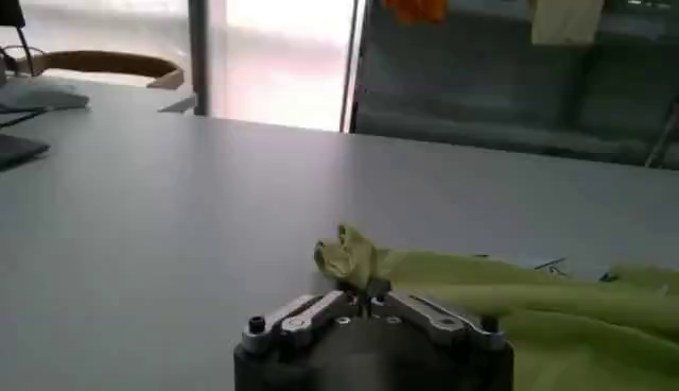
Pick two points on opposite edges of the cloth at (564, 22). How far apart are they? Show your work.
Real size ≈ 19.7 cm
Edge pixels: (533, 22), (598, 22)
Size in pixels = 598 - 533 = 65 px
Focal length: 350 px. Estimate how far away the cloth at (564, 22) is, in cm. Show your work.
Depth = focal length × real size / size in pixels = 350 × 19.7 / 65 = 106.1 cm
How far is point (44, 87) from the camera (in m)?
0.515
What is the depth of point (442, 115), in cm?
120.0
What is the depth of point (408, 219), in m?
0.326
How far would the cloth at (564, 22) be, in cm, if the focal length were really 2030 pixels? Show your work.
Depth = focal length × real size / size in pixels = 2030 × 19.7 / 65 = 615.2 cm
